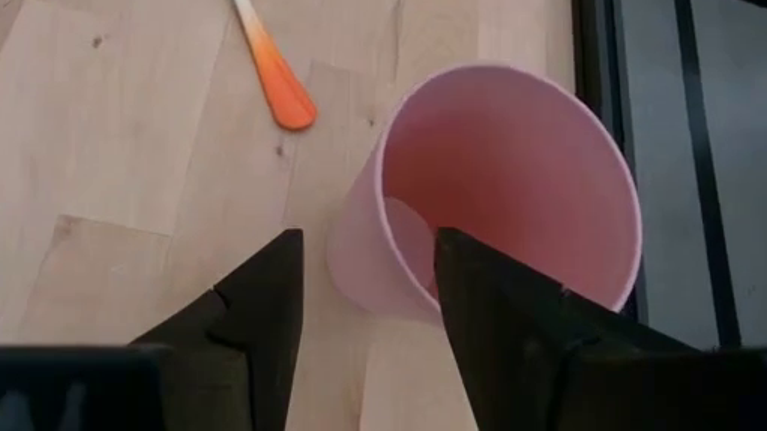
In the camera image, which one lacks the other on its right side: the pink cup located at (497, 197) or the orange-handled fork located at (243, 12)?
The pink cup.
Scanning this image left to right, as in English, would you reach the orange-handled fork located at (243, 12) after or before the centre?
Before.
Scanning this photo from top to bottom, which do you reach first, the orange-handled fork located at (243, 12) or the pink cup located at (497, 197)?
The orange-handled fork.
